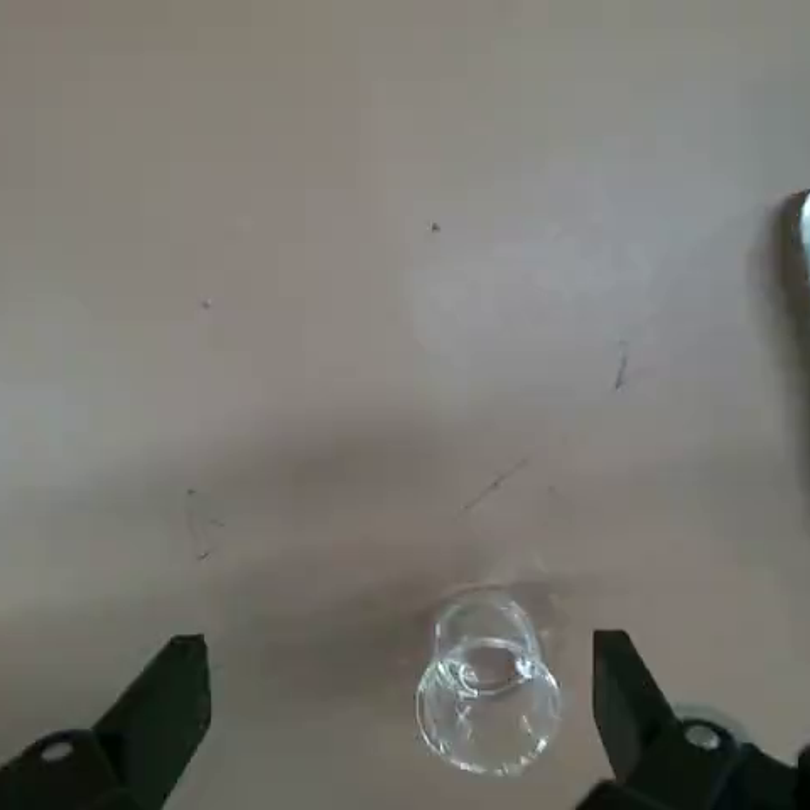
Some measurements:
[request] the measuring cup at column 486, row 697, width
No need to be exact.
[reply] 6 cm
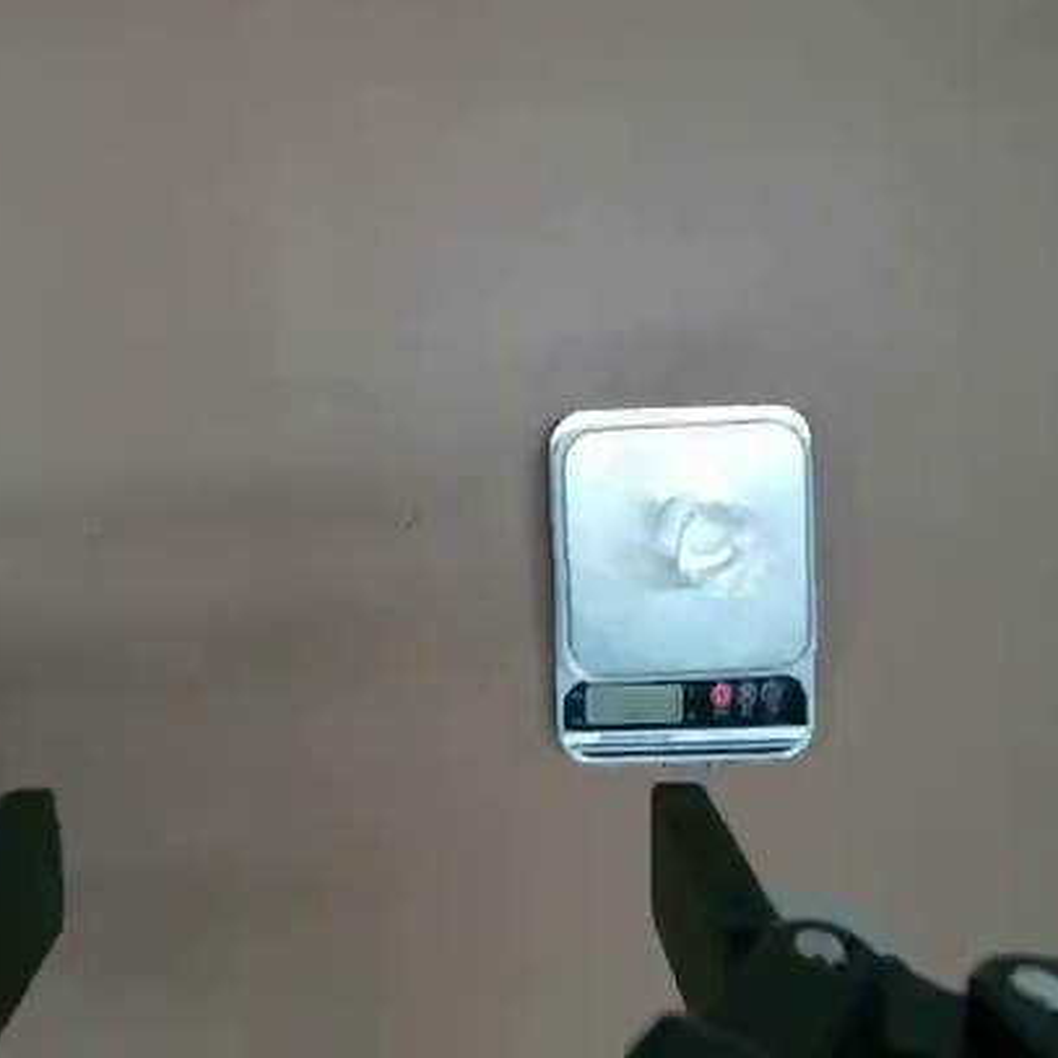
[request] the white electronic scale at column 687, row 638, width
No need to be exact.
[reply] 15 cm
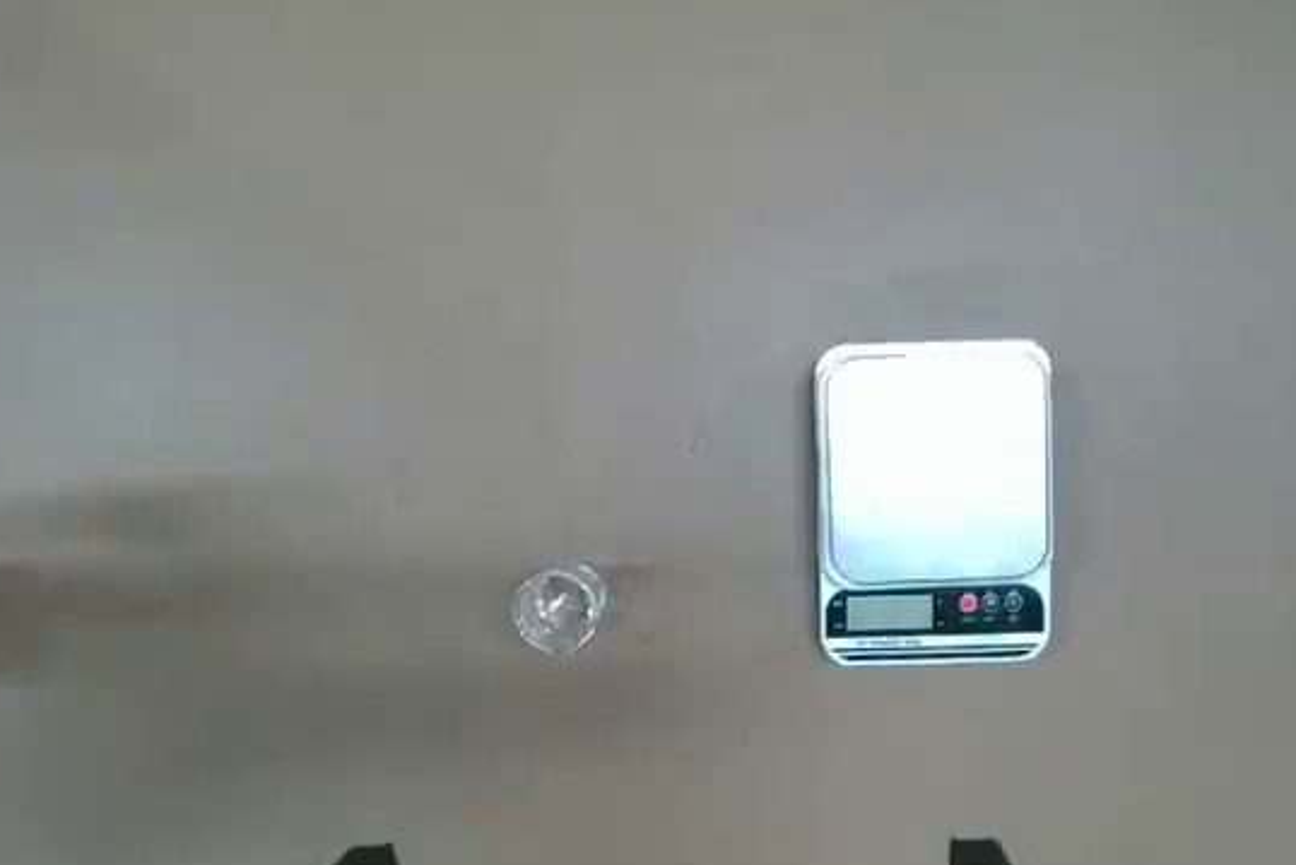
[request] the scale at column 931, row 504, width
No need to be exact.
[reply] 14 cm
